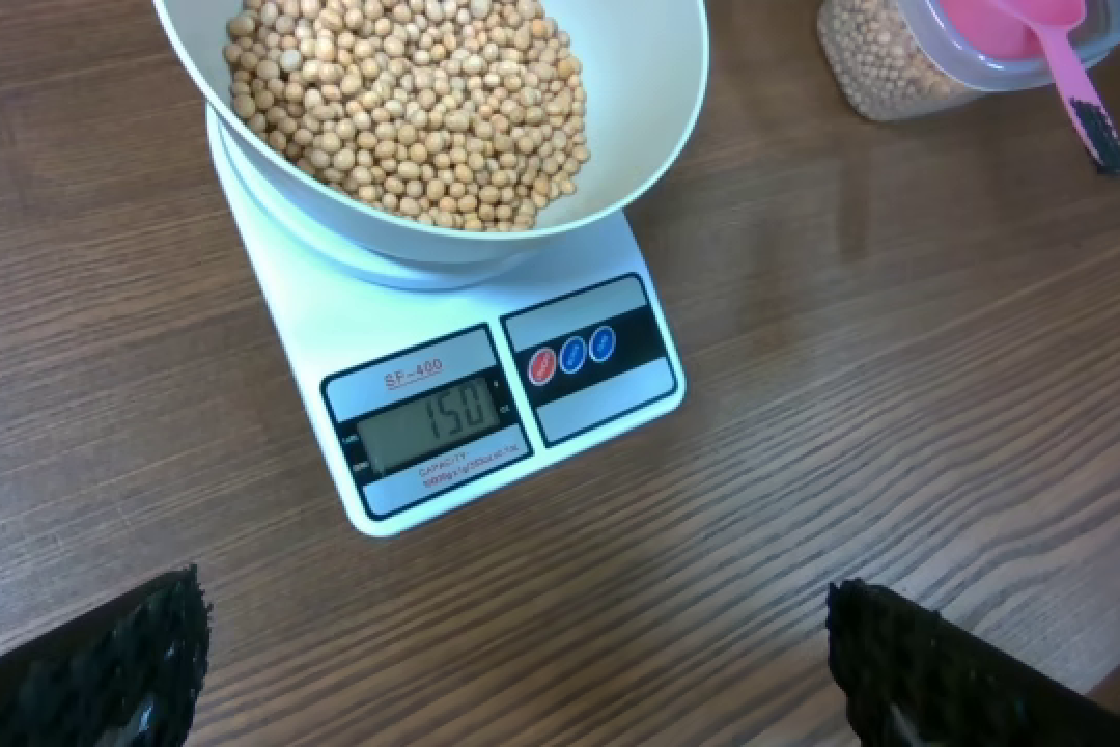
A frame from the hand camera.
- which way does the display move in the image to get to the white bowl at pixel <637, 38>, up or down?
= up
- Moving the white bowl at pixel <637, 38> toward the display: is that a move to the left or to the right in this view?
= left
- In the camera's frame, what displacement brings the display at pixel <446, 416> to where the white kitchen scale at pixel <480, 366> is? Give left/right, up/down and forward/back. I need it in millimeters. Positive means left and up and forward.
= -12, 19, 6
